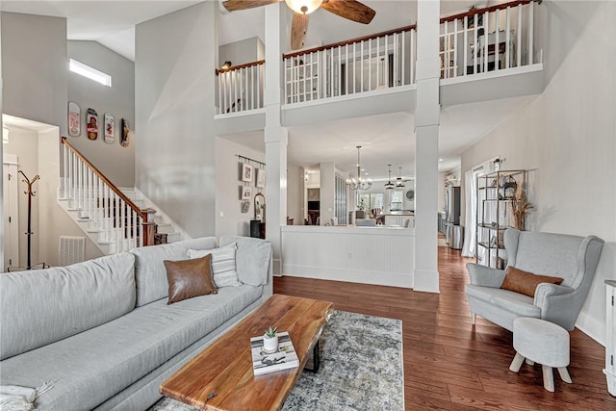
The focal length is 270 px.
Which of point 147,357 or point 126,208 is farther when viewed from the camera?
point 126,208

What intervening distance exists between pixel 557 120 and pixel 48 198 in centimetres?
772

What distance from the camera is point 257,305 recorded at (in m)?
2.80

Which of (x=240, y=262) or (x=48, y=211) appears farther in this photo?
(x=48, y=211)

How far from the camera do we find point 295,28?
311 cm

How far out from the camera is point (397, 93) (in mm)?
4020

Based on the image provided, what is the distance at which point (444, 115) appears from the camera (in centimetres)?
419

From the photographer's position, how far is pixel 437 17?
3.73 m

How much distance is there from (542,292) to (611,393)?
684 mm

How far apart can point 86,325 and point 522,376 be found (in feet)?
10.1

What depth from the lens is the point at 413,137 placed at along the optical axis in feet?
17.5

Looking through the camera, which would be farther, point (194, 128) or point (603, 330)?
point (194, 128)

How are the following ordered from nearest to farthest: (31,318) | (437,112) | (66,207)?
1. (31,318)
2. (437,112)
3. (66,207)

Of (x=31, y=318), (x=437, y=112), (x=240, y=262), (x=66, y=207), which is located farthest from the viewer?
(x=66, y=207)

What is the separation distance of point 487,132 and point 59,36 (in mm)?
8060

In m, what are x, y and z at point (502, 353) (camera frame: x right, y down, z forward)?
(1.65, 1.25, 2.30)

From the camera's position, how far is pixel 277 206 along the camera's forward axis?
15.6 ft

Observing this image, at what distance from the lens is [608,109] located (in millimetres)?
2408

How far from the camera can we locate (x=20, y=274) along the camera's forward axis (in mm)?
1646

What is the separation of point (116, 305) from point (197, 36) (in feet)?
17.6

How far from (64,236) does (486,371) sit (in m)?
6.15

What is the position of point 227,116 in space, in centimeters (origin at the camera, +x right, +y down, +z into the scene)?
(-151, -166, 512)

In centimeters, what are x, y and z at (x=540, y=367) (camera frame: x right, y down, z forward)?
(182, 126, 213)
